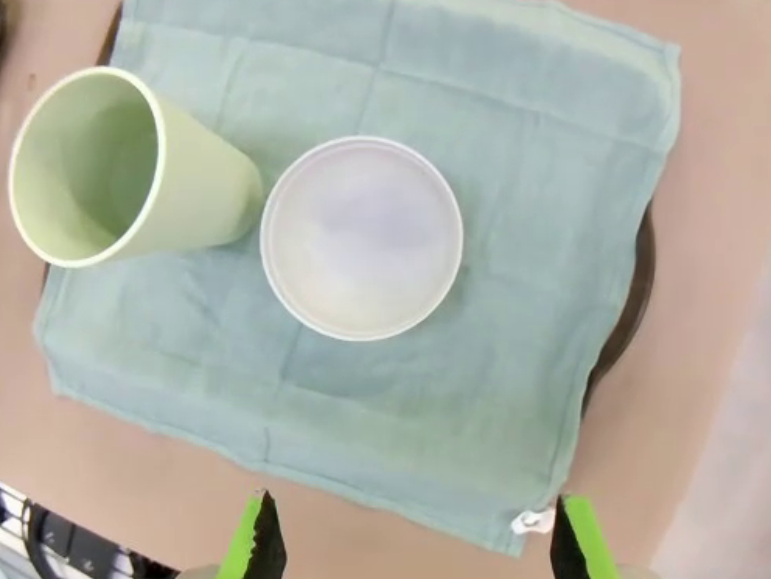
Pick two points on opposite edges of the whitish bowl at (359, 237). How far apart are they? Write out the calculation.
Physical size: about 11.5 cm
Edges: (362, 136), (362, 341)
Size in the image = 341 - 136 = 205 px
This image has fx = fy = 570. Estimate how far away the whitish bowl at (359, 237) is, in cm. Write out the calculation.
Distance = focal length * physical size / size in the image = 570 * 11.5 / 205 = 32.0 cm
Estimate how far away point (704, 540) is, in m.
1.34
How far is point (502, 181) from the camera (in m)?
0.34
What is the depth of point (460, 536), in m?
0.39
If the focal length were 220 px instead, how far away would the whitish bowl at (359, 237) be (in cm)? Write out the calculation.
Distance = focal length * physical size / size in the image = 220 * 11.5 / 205 = 12.3 cm
